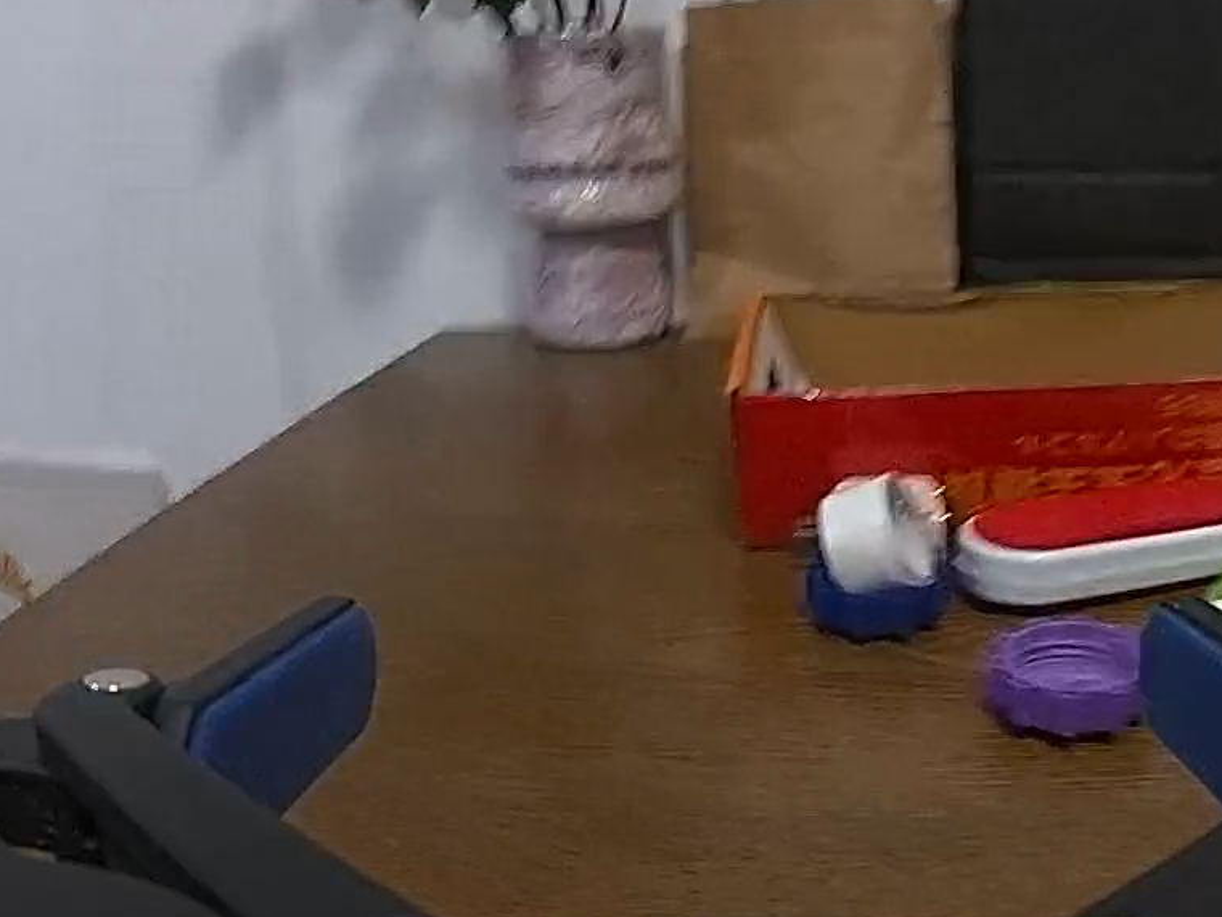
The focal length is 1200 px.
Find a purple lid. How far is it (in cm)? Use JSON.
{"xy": [1066, 679], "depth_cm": 34.5}
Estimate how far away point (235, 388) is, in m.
1.073
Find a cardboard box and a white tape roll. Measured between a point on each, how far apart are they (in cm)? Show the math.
Cardboard box: at (1217, 409), depth: about 48.4 cm
White tape roll: at (878, 526), depth: about 40.7 cm
Offset in the image plane: about 15.7 cm
Depth offset = 48.4 - 40.7 = 7.7 cm
Total distance = sqrt(offset in the image plane^2 + depth offset^2) = sqrt(15.7^2 + 7.7^2) = 17.5 cm
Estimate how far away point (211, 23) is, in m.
1.003
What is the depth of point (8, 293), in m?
1.086
